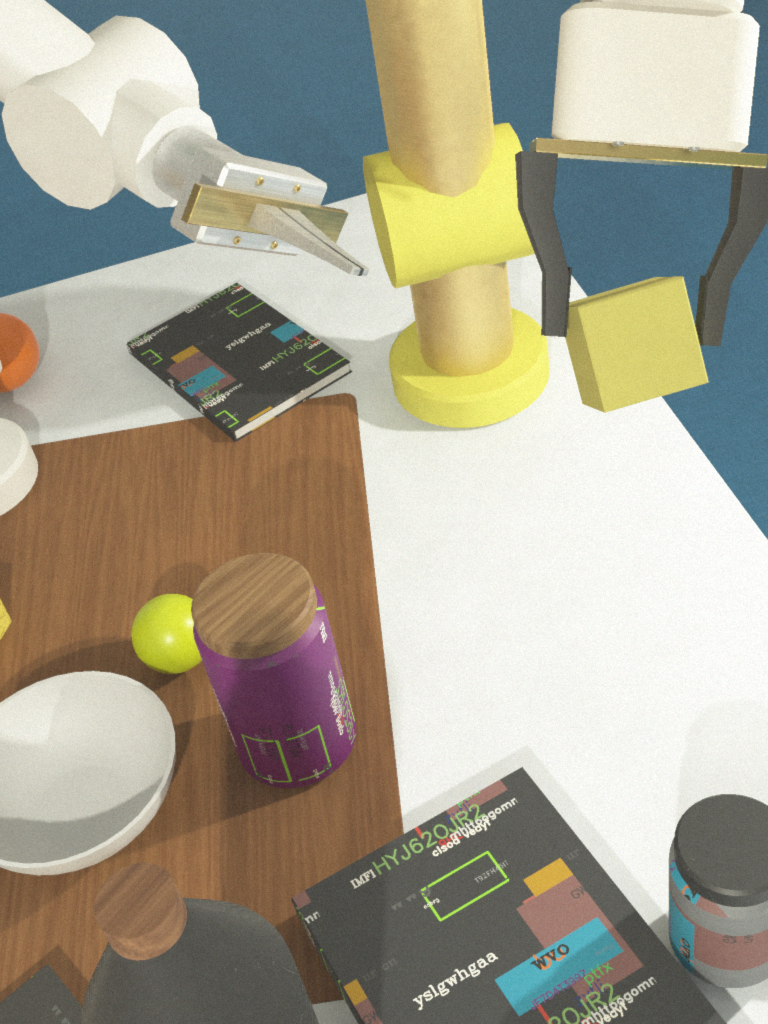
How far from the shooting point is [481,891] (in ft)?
2.550

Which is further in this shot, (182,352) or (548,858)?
(182,352)

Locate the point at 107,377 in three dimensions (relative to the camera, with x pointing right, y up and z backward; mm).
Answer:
(-255, 124, -1233)

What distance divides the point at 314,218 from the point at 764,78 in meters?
2.676

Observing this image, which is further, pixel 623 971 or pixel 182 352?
pixel 182 352

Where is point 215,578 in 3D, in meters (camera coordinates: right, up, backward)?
(-0.103, -0.041, -0.818)

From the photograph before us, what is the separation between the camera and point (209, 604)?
0.803 metres

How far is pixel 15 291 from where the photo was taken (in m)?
2.968

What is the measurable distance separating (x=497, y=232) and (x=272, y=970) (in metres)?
0.628

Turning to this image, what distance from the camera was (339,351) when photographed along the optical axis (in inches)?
47.66

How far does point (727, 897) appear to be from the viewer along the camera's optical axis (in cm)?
67.6

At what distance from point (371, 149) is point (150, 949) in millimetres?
2897

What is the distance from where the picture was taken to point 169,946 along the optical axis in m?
0.481

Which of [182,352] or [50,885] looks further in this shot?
[182,352]

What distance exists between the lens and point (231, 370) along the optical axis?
119.2cm

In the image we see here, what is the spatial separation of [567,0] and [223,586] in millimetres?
3189

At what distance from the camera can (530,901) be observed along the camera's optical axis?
2.521 ft
